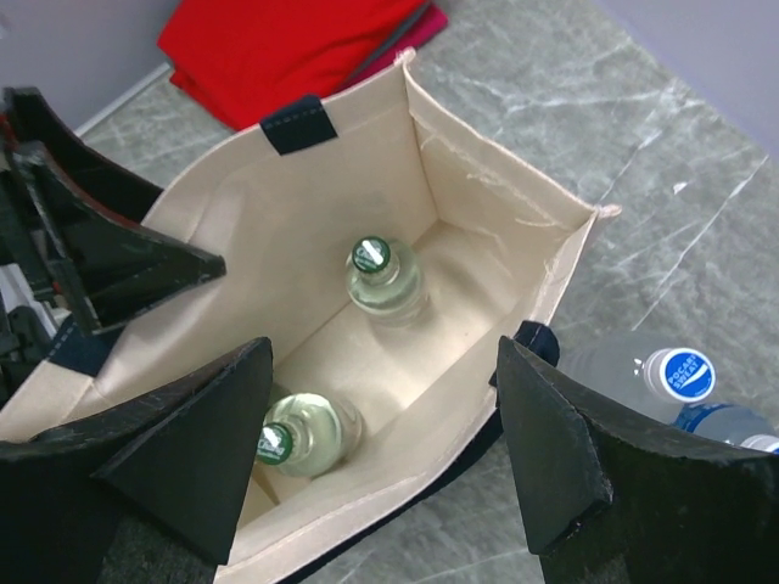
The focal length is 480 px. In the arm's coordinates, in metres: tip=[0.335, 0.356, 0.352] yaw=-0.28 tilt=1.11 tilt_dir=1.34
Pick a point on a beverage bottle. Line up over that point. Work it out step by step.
Beverage bottle: at (312, 431)
Where the gripper would land: (432, 386)
Gap right in the image ≈ -0.082 m
Gap up in the image ≈ -0.037 m
Image right, in the arm's axes = (cos(yaw), sin(yaw)) = (cos(-0.28), sin(-0.28)) = (0.961, -0.276)
Image up, in the arm's axes = (-sin(yaw), cos(yaw)) = (0.276, 0.961)
Move = gap right * image right + gap up * image up = -0.082 * (0.961, -0.276) + (-0.037) * (0.276, 0.961) = (-0.089, -0.013) m
Goal = tip + move = (0.335, 0.356) + (-0.089, -0.013) = (0.246, 0.343) m
Length of the move = sqrt((-0.089)^2 + (-0.013)^2) = 0.090 m
Lined up before the move (within 0.02 m)? 0.090 >= 0.02, so no
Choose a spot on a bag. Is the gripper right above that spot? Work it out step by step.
Bag: at (280, 201)
Where the gripper would land: (432, 386)
Gap right in the image ≈ -0.091 m
Gap up in the image ≈ 0.113 m
Image right, in the arm's axes = (cos(yaw), sin(yaw)) = (cos(-0.28), sin(-0.28)) = (0.961, -0.276)
Image up, in the arm's axes = (-sin(yaw), cos(yaw)) = (0.276, 0.961)
Move = gap right * image right + gap up * image up = -0.091 * (0.961, -0.276) + 0.113 * (0.276, 0.961) = (-0.056, 0.134) m
Goal = tip + move = (0.335, 0.356) + (-0.056, 0.134) = (0.279, 0.490) m
Length of the move = sqrt((-0.056)^2 + 0.134^2) = 0.145 m
Lined up (within 0.02 m)? 0.145 >= 0.02, so no
